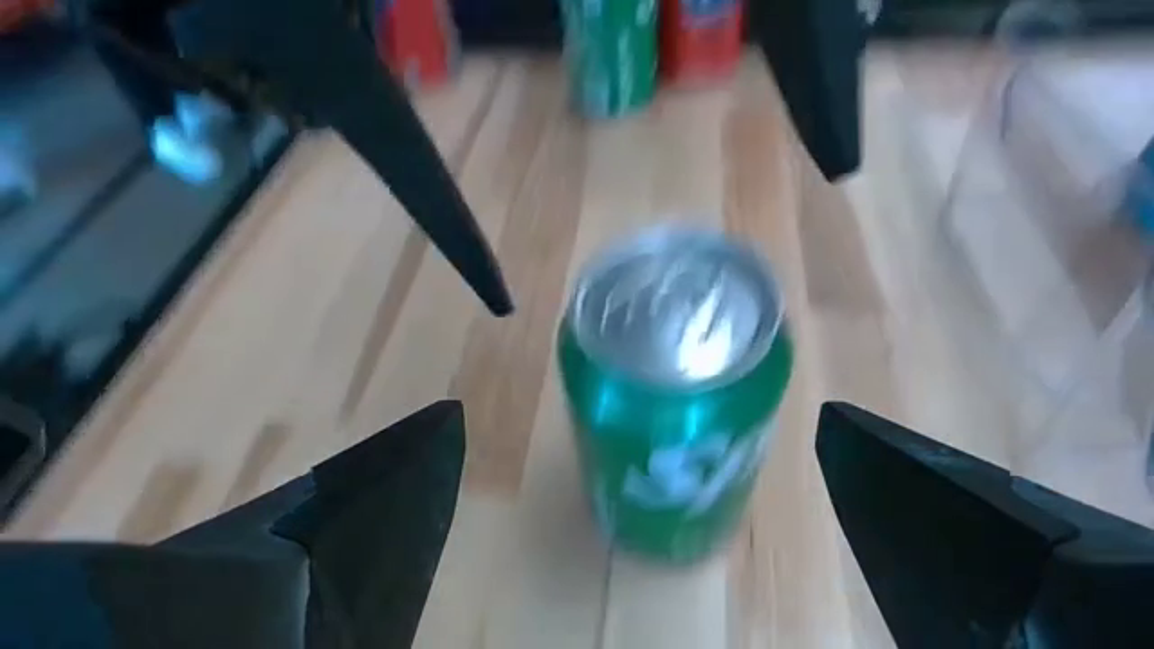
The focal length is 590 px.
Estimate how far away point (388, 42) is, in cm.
46.1
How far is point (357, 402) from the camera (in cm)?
28.9
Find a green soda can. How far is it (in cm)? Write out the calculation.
Position in the image: (675, 348)
Edge pixels: (572, 418), (790, 369)
Span in the image = √((790 − 572)² + (418 − 369)²) = 223 px
True span ≈ 5.7 cm
Depth = focal length × true span / span in the image = 590 × 5.7 / 223 = 15.1 cm
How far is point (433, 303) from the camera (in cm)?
32.8
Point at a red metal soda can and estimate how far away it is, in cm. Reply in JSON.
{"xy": [415, 29], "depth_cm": 45.4}
